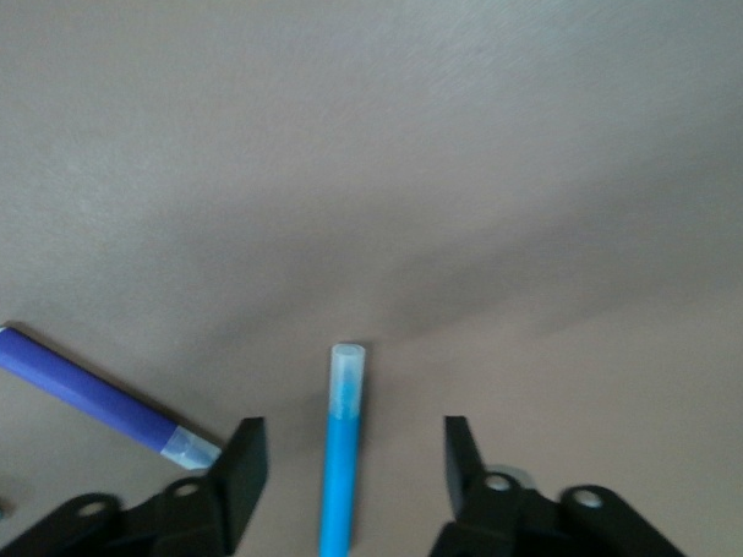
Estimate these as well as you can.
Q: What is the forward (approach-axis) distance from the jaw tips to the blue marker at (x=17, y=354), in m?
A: 0.057 m
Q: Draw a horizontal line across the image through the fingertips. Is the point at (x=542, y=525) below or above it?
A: below
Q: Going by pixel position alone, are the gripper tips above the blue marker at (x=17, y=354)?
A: no
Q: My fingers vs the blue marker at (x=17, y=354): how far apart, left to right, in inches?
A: left by 6.3 in
